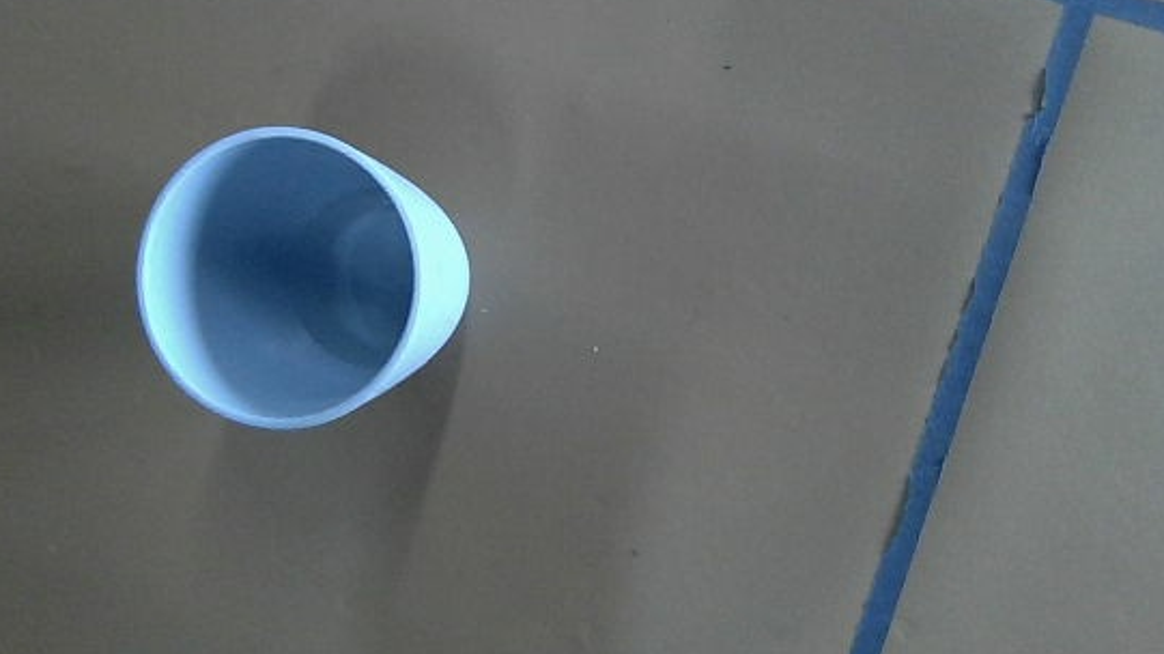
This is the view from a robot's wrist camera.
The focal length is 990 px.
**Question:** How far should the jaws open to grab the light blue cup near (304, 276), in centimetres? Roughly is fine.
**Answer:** It's about 8 centimetres across.

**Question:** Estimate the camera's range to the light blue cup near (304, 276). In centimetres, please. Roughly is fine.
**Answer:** It's 35 centimetres away.

